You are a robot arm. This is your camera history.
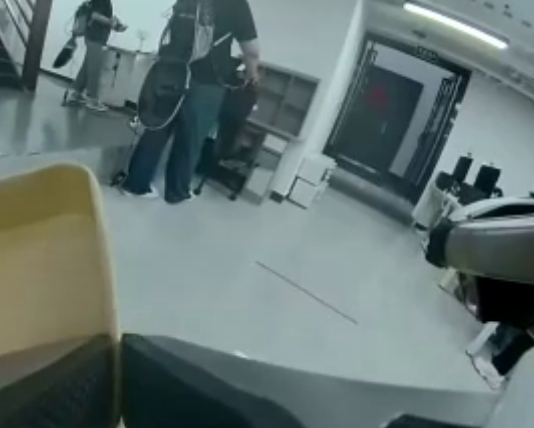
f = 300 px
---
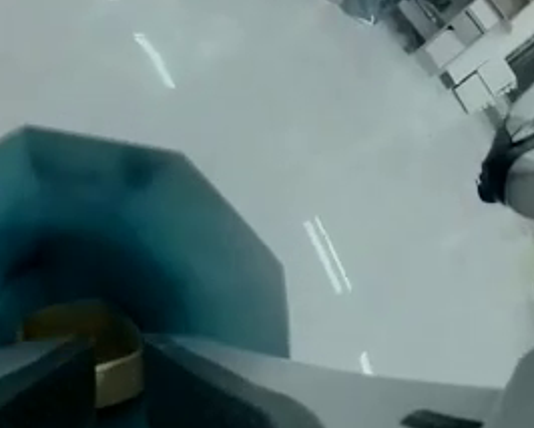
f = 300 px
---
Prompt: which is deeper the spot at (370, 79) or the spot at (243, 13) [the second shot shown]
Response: The spot at (370, 79)

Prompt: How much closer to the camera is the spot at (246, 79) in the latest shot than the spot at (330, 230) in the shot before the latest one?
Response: 2.69 m

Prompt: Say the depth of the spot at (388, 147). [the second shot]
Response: 1.17 m

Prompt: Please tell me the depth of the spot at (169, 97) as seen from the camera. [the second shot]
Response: 0.57 m

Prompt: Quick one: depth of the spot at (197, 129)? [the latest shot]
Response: 0.58 m

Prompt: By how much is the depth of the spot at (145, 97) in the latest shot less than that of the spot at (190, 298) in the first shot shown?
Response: 0.93 m

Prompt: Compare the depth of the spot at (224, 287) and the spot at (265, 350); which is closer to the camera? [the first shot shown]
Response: The spot at (265, 350)

